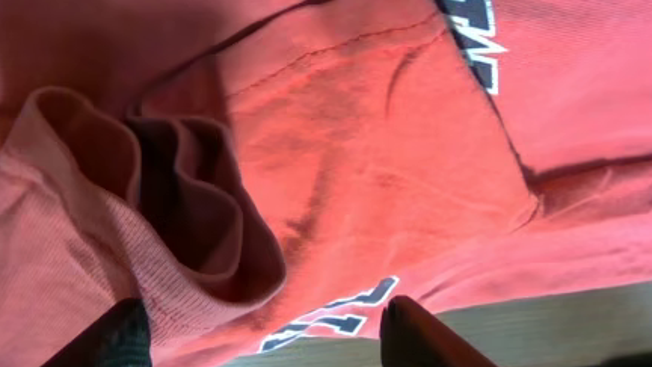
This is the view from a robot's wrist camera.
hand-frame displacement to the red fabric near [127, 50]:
1in left / 2in up / 2in forward
